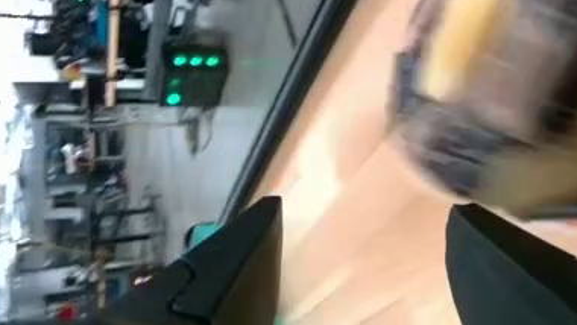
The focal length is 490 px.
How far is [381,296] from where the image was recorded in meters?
0.339

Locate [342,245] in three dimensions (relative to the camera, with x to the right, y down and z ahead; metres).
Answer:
(0.043, 0.064, 0.391)

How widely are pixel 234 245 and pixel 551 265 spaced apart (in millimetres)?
48

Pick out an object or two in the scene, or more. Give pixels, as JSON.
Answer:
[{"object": "muffin", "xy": [521, 32]}]

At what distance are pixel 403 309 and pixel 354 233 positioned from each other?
0.072 metres

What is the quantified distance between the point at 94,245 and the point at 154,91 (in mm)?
2802

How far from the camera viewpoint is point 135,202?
633.2 centimetres

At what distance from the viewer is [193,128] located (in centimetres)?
488.1

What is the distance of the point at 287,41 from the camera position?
2674 mm

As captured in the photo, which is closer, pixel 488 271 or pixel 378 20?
pixel 488 271

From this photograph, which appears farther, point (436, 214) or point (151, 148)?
point (151, 148)

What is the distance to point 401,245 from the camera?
0.313 m

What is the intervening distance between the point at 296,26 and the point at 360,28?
2.277 m

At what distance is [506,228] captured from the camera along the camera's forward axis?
84 millimetres

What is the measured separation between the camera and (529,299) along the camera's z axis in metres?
0.069

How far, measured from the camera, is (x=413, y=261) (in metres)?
0.302

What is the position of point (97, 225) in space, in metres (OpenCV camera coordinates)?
(-2.177, 0.715, 5.888)

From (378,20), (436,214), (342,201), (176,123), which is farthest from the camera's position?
(176,123)
